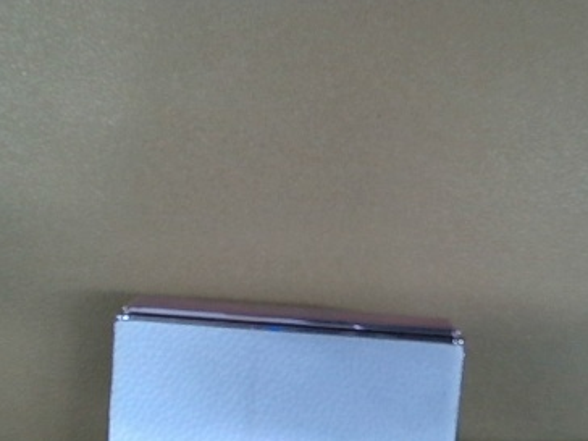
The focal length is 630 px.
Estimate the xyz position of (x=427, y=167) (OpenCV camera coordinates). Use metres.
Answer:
(0.036, -0.014, 0.168)

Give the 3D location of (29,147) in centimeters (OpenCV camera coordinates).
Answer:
(-6.5, -1.8, 15.9)

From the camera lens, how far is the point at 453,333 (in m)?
0.134

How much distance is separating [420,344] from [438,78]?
75 mm

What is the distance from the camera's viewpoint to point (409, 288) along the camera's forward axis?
0.168 m

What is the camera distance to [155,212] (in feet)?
0.530

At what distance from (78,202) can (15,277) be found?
2.4 centimetres

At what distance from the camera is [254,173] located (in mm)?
164

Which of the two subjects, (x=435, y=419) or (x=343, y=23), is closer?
(x=435, y=419)

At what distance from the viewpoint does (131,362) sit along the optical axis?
0.133 m

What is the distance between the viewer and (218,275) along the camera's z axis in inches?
6.43

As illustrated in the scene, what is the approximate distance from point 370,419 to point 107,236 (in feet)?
0.262

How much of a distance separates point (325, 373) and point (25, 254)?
8.2 cm

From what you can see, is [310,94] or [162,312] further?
[310,94]

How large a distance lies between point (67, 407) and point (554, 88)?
0.155 m

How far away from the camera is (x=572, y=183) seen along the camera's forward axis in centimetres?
17.1

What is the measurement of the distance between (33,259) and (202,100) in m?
0.058

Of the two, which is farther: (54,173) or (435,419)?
(54,173)

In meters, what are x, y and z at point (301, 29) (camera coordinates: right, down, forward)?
(0.002, -0.049, 0.164)

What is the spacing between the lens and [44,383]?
16.0 cm

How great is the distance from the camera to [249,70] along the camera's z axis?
16.3 cm
